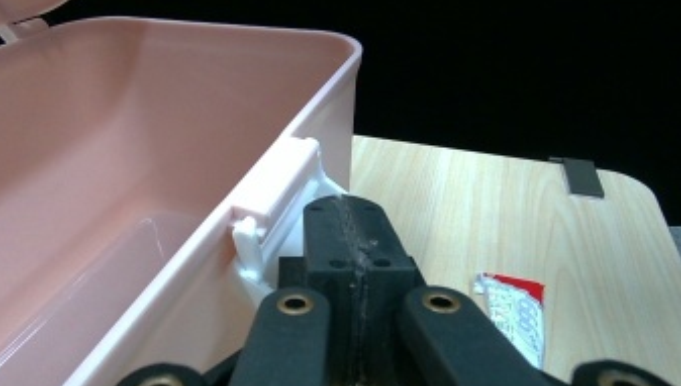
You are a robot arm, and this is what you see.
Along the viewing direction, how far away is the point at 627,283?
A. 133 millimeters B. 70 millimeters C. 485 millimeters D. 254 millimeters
D
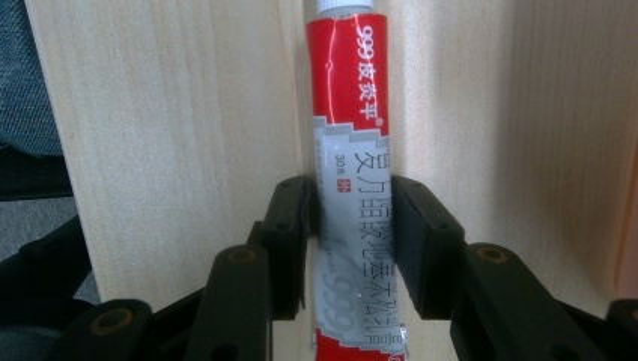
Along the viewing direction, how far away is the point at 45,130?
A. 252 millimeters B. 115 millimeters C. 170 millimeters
C
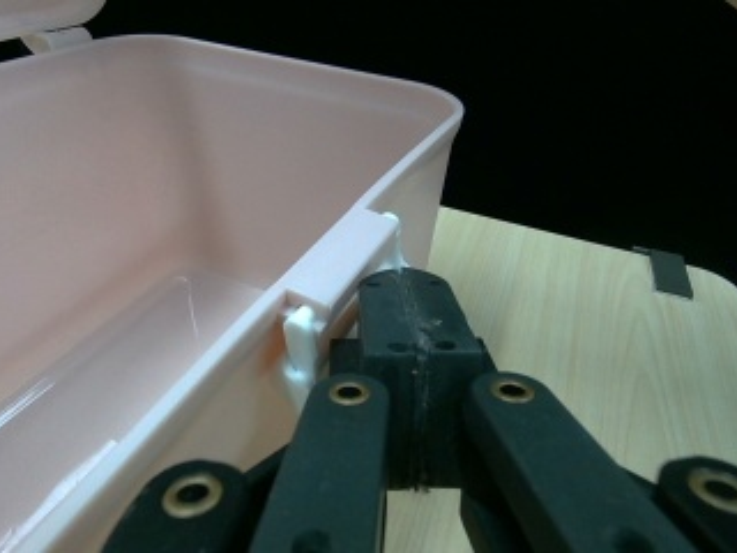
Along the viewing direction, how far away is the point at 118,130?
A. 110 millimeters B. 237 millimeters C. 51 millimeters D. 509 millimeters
B
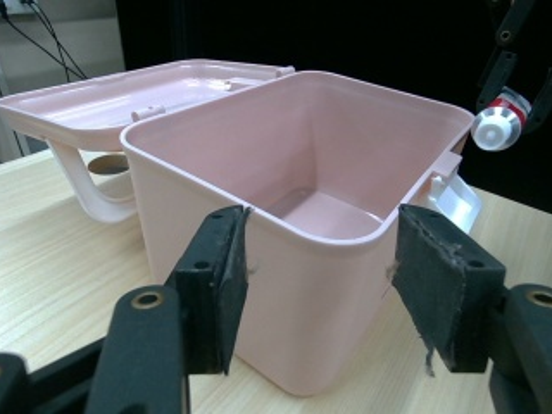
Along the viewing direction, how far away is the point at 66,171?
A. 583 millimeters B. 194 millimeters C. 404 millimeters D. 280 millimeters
D
